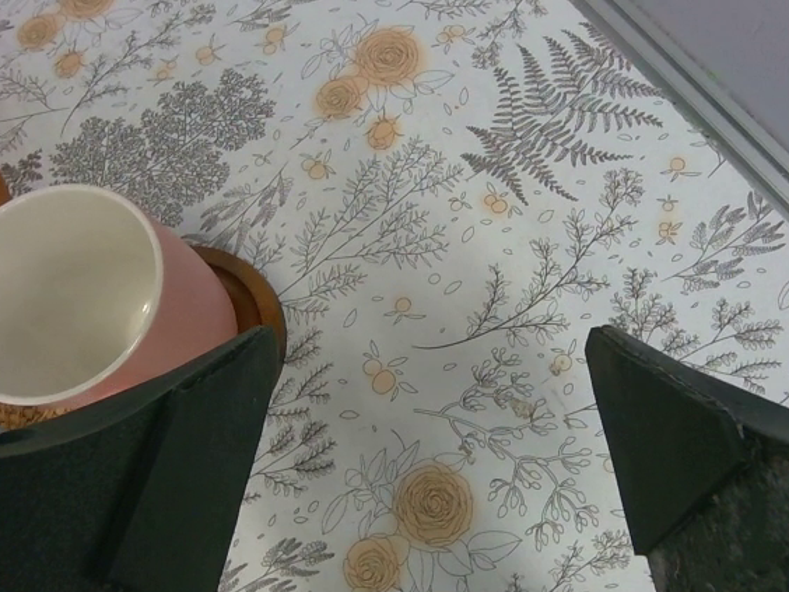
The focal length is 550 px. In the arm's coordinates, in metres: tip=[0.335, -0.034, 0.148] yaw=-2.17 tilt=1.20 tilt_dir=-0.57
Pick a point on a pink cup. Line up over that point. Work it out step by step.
Pink cup: at (101, 301)
Going straight down, the gripper lands at: (454, 395)
Offset right in the picture ≈ -0.155 m
Offset up in the picture ≈ 0.036 m
Picture right, in the arm's axes = (cos(yaw), sin(yaw)) = (cos(-2.17), sin(-2.17)) = (-0.564, -0.826)
Picture up, in the arm's axes = (-sin(yaw), cos(yaw)) = (0.826, -0.564)
Move = offset right * picture right + offset up * picture up = -0.155 * (-0.564, -0.826) + 0.036 * (0.826, -0.564) = (0.117, 0.108) m
Goal = tip + move = (0.335, -0.034) + (0.117, 0.108) = (0.452, 0.074) m
Distance to move = sqrt(0.117^2 + 0.108^2) = 0.159 m
Lined up to begin with (within 0.02 m)? 0.159 >= 0.02, so no
